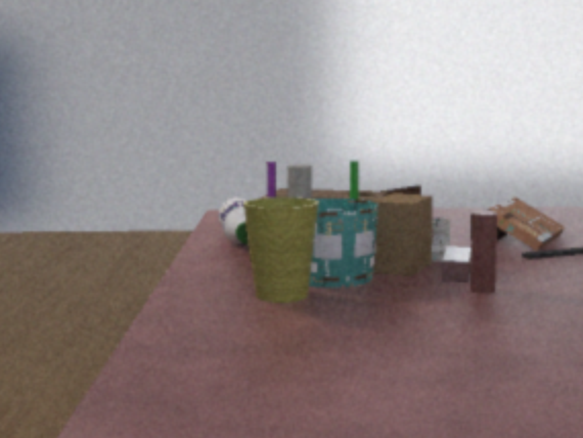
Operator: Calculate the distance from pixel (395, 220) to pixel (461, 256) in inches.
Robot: Around 3.5 in.
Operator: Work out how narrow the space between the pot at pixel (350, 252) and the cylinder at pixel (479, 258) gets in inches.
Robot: Around 4.4 in.
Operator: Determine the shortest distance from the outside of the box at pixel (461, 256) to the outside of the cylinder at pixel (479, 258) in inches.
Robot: Around 0.9 in.
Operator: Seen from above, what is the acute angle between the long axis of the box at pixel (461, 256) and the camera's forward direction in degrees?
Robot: Around 15°.
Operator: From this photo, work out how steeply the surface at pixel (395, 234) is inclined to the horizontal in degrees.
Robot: Around 90°.
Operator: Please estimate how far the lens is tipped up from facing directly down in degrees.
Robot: Around 81°.
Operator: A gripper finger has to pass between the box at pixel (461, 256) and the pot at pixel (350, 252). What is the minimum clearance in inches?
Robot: Around 3.1 in.
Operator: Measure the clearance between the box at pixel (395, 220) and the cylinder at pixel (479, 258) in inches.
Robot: Around 3.3 in.
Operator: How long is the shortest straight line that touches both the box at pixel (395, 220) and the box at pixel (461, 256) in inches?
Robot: Around 0.8 in.
